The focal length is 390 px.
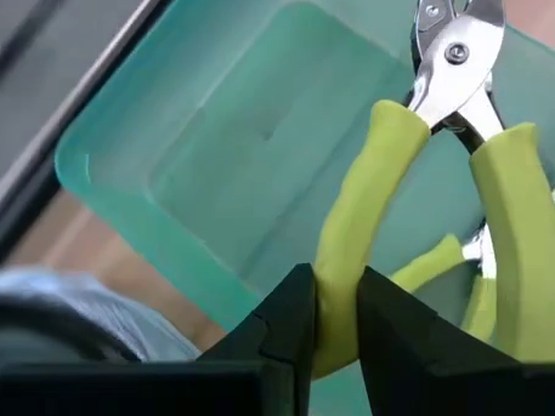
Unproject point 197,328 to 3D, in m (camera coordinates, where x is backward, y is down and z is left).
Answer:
(-0.245, 0.075, 0.049)

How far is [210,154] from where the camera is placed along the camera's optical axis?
258 millimetres

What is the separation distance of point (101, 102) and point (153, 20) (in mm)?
92

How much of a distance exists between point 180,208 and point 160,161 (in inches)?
1.35

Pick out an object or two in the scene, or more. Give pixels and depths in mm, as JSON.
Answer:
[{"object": "pliers", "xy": [332, 281], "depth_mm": 94}]

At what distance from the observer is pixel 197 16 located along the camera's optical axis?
273 mm

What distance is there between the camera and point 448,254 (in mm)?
204

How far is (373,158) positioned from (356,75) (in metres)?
0.164

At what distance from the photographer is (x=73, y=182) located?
0.684ft

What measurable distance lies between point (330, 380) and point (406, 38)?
21.1cm

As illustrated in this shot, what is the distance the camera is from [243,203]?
9.80 inches

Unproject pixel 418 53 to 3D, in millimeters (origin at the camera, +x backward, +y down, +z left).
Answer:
(-104, -42, -38)

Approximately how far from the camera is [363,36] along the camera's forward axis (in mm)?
247

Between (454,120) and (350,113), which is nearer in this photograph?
(454,120)

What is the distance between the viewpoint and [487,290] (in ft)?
0.646

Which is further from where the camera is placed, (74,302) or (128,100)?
(128,100)

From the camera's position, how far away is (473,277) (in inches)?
8.39

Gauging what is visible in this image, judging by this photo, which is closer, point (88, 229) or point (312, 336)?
point (312, 336)
